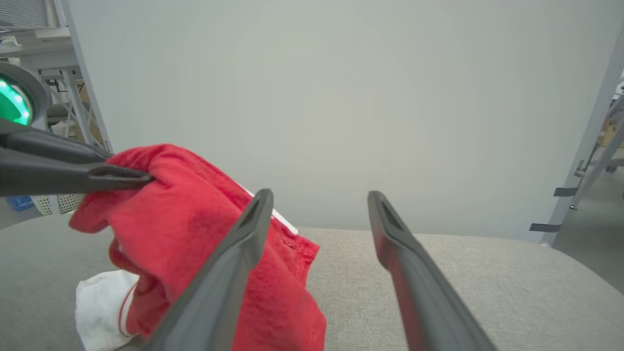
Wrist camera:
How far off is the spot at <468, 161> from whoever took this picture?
The camera is 52.0 centimeters from the spot at <468, 161>.
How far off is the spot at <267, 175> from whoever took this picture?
The camera is 62.6 centimeters from the spot at <267, 175>.
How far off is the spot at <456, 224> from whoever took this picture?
The camera is 57.4 centimeters from the spot at <456, 224>.
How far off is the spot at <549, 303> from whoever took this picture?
The camera is 26.5 centimeters from the spot at <549, 303>.
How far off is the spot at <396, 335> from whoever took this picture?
The camera is 23.2 centimeters from the spot at <396, 335>.
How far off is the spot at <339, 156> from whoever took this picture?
The camera is 56.8 centimeters from the spot at <339, 156>.
